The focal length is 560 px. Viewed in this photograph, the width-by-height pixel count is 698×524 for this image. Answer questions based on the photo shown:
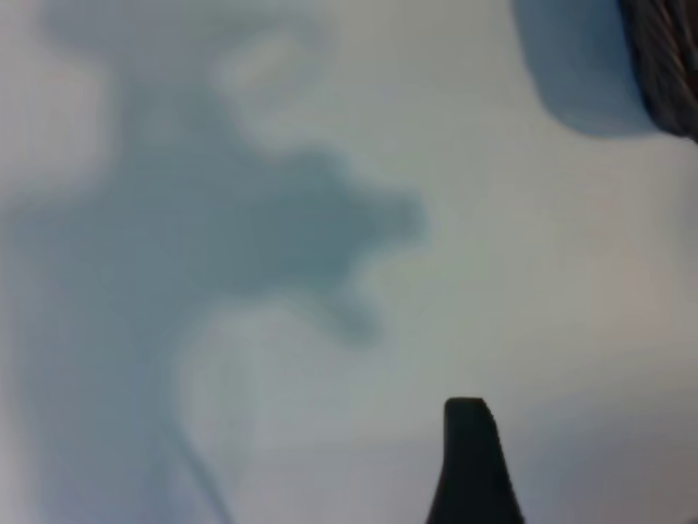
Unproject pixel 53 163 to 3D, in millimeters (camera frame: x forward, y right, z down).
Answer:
(291, -155, -43)

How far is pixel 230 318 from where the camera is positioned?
28.7 centimetres

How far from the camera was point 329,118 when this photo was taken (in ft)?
0.949

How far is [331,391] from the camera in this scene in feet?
0.935

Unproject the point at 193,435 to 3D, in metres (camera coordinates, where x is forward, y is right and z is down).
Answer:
(0.285, -0.082, 0.094)

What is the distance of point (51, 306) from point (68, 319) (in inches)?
0.42

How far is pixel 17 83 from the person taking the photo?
29.2 cm

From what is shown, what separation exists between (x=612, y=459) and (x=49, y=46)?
1.160ft

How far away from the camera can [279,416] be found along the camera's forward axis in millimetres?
285

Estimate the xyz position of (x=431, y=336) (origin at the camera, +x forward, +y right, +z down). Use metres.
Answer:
(0.285, 0.038, 0.045)

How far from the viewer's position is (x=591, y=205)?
287 mm

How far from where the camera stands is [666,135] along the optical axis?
0.942ft

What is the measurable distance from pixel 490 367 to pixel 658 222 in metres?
0.112

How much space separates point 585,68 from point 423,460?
21.4cm

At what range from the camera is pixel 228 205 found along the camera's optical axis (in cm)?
28.9

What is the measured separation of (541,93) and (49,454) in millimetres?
307

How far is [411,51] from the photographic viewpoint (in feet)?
0.949

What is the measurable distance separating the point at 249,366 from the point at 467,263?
0.122 meters
